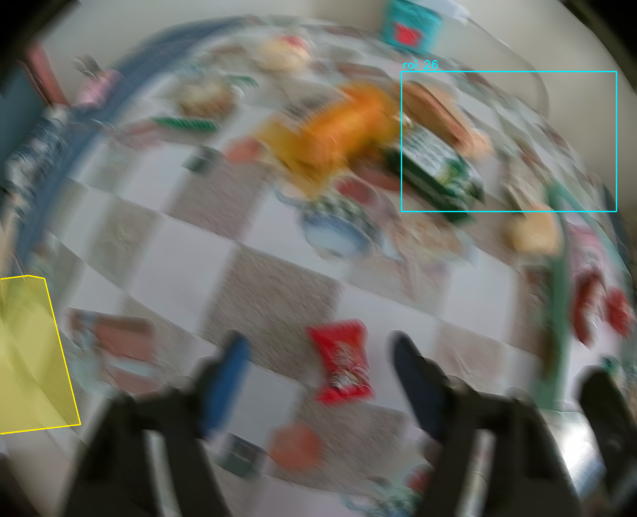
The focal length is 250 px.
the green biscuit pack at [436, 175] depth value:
13.9 cm.
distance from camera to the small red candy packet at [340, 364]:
11.5 cm.
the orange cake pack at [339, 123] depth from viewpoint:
12.9 cm.
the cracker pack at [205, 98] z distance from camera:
15.4 cm.
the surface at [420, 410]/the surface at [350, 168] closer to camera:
The surface at [420, 410].
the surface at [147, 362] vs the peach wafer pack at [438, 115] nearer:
The surface at [147, 362].
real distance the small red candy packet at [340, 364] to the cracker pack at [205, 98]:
22.7 cm.
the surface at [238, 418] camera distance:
11.5 cm.
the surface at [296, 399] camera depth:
12.1 cm.
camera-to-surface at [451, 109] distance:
15.2 cm.
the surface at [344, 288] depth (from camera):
14.0 cm.
